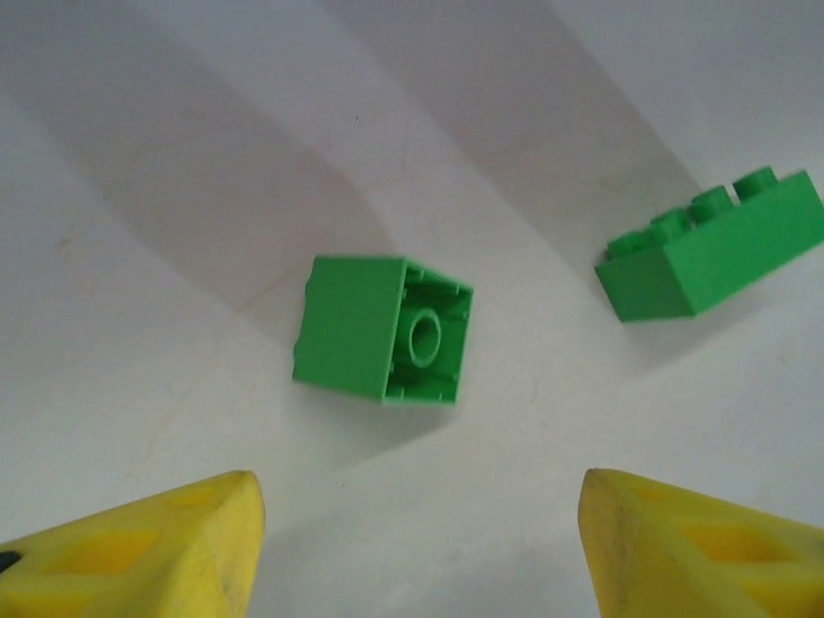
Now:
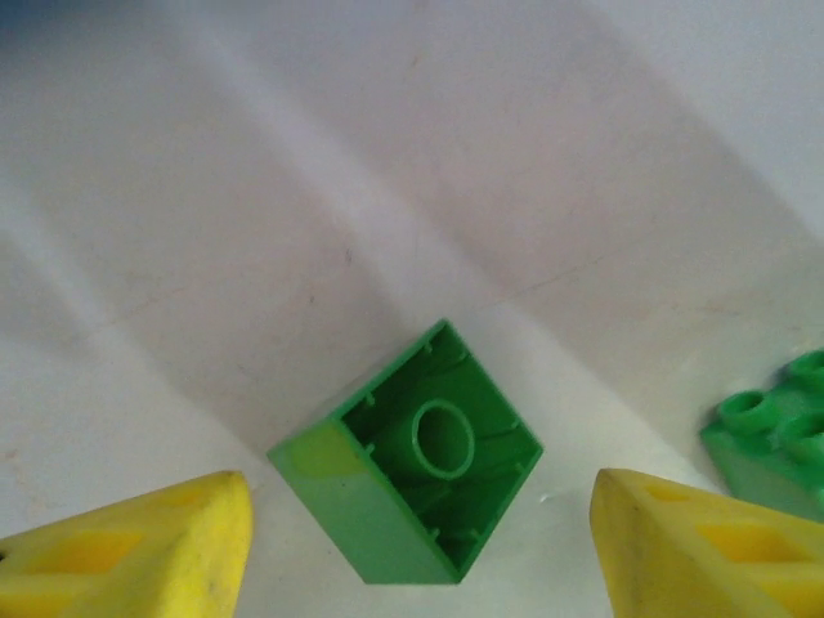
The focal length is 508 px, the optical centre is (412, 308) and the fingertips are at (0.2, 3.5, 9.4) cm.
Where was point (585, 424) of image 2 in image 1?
[520, 256]
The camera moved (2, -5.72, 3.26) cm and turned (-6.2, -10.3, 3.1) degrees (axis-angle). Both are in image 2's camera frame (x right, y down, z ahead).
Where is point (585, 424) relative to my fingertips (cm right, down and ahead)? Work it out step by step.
In image 1: (520, 256)
Lens distortion: small
Without the rotation = (520, 256) rotated by (6.2, 10.3, -3.1) degrees = (619, 186)
Shift in y = 186 - 424 = -238 px
Pixels from centre = 186 - 308 = -122 px
Depth = (focal length × move down - pixels from centre × move ahead) / shift = (508 × (-5.72) - (-122) × 3.26) / (-238) = (-2905.76 - (-397.72)) / (-238) = -2508.04 / (-238) = 10.5 cm
Right of the camera = (x - centre x) × depth / focal length = (585 - 412) × 10.5 / 508 = 3.6 cm
Down from the camera = (y - centre y) × depth / focal length = (424 - 308) × 10.5 / 508 = 2.4 cm
Offset = (right, down, depth) - fingertips = (3.6, 2.4, 10.5) - (0.2, 3.5, 9.4) = (3.4, -1.1, 1.1) cm
Would closing now pinch that exact spot? no
